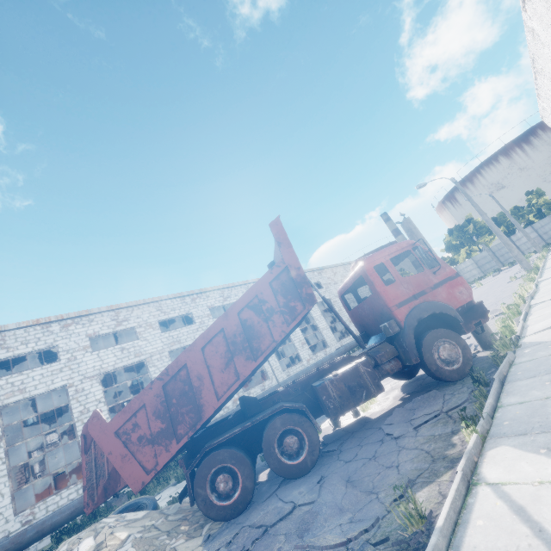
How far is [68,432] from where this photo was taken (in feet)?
91.6

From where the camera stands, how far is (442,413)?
18.0 feet

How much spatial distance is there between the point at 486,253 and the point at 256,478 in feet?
172

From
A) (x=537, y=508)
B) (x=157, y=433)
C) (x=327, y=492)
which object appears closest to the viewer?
(x=537, y=508)

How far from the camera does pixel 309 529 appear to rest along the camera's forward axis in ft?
13.2

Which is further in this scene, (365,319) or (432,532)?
(365,319)

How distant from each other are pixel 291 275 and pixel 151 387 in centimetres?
416

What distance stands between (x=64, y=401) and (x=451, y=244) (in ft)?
199

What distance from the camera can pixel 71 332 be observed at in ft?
58.1

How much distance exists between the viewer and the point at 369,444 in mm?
5816

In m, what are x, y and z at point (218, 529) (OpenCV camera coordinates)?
(-1.15, 5.10, 5.52)

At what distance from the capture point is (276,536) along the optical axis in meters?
4.29

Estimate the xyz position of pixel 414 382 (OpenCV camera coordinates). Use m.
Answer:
(4.28, 3.30, 8.48)

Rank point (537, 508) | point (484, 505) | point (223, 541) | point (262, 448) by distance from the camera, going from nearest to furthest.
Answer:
point (537, 508)
point (484, 505)
point (223, 541)
point (262, 448)

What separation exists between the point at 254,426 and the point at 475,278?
49.1m

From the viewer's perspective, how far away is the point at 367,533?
3.40 m

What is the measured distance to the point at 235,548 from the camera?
4.34 metres

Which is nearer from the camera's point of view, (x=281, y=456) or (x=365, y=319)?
(x=281, y=456)

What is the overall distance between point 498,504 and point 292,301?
482cm

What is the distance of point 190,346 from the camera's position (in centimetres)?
644

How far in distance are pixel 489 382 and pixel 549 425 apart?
6.78 feet

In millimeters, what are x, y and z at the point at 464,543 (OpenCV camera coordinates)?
(1811, 2570, 2641)

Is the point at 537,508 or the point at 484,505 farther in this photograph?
the point at 484,505
